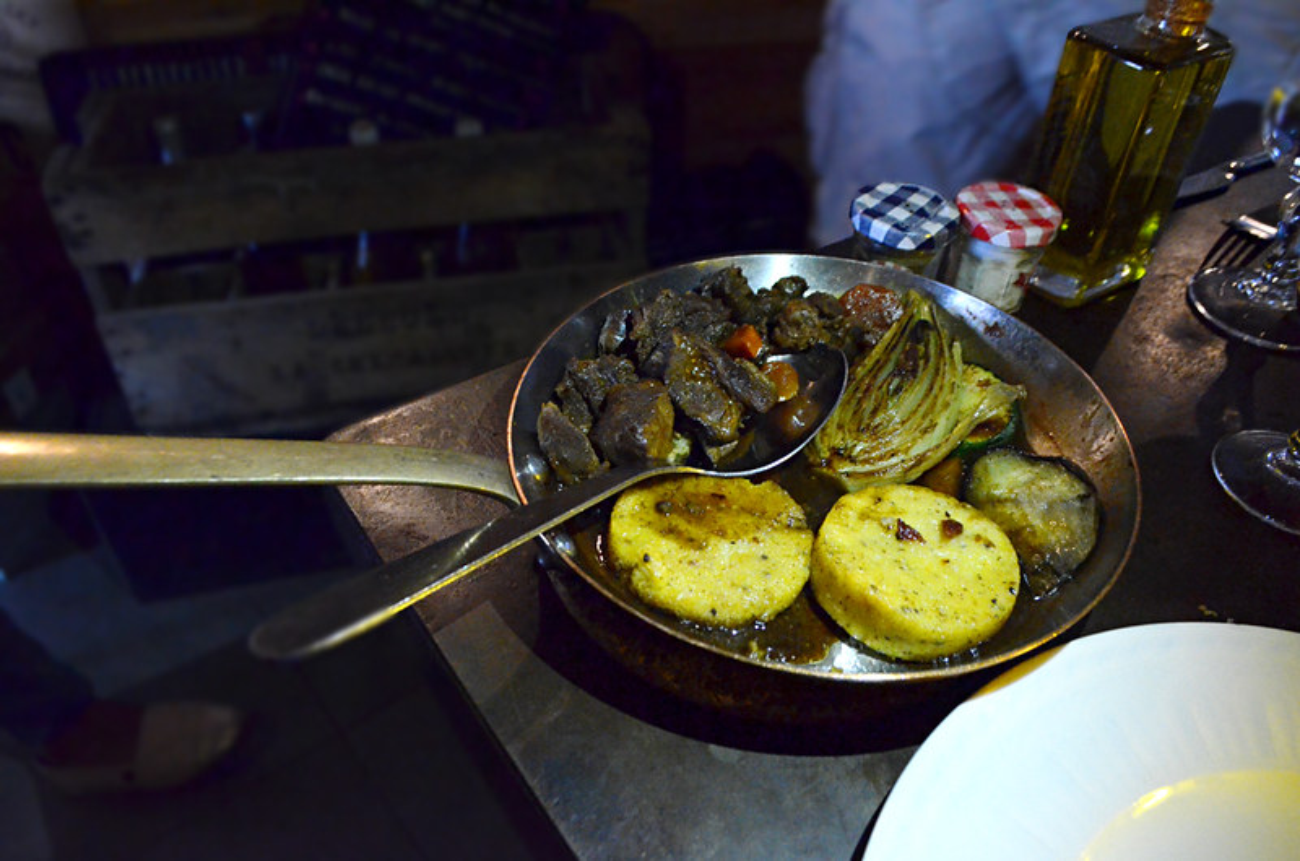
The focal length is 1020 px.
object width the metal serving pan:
216 mm
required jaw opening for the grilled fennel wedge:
74 mm
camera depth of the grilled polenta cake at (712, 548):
369 mm
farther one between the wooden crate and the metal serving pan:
The wooden crate
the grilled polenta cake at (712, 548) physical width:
72 mm
